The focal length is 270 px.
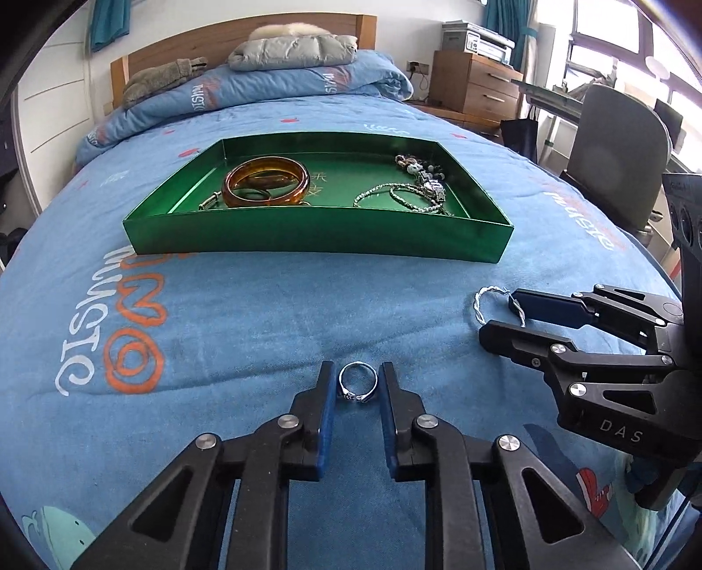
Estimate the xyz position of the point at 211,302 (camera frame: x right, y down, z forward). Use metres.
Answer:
(-0.087, 0.002, 0.146)

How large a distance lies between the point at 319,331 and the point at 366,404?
0.04 metres

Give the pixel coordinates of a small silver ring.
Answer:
(358,382)

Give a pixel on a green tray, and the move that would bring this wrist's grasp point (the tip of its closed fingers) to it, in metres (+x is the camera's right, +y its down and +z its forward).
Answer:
(316,232), offset (-0.026, -0.077, 0.037)

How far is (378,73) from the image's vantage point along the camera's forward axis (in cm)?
88.4

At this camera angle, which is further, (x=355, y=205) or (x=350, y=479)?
(x=355, y=205)

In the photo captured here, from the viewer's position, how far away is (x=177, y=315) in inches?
5.41

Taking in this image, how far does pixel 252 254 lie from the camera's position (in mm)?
174

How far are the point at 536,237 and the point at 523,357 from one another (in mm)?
178

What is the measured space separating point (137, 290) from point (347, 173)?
234 mm

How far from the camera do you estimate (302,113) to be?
57.1 centimetres

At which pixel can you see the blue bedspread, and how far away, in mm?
(263,307), 146 mm

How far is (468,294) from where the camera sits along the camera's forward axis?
0.531 ft

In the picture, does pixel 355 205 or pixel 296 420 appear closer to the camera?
pixel 296 420

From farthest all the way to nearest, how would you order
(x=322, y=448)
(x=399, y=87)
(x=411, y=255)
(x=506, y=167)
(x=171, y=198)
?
(x=399, y=87)
(x=506, y=167)
(x=171, y=198)
(x=411, y=255)
(x=322, y=448)

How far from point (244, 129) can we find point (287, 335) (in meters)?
0.54

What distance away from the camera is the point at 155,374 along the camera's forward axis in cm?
11.2

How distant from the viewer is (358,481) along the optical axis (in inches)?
3.63

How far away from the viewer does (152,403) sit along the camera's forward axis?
10.2cm

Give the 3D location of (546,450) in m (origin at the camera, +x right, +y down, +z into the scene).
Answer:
(0.095, 0.077, 0.095)
